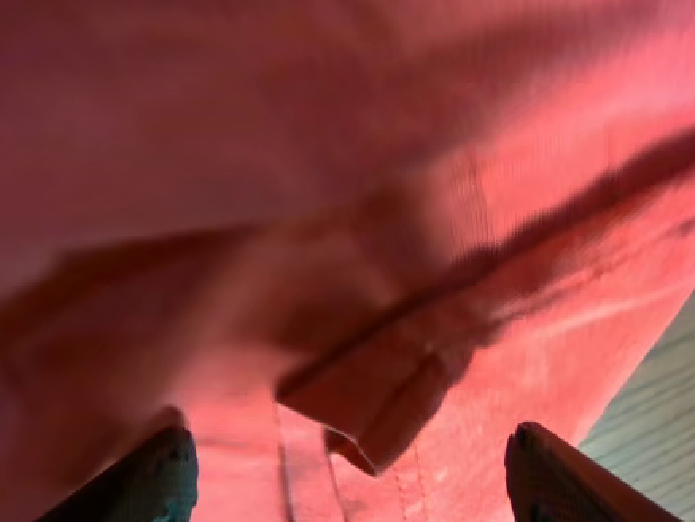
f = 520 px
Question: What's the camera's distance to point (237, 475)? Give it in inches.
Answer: About 4.2 inches from the camera.

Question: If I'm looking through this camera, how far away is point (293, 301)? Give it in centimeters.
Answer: About 9.6 centimeters from the camera.

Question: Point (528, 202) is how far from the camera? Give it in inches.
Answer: Around 4.0 inches.

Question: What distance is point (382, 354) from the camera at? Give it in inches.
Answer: Looks like 4.1 inches.

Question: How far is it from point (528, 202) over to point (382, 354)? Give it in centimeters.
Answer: It's about 4.1 centimeters.

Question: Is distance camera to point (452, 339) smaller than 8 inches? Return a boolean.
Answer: true

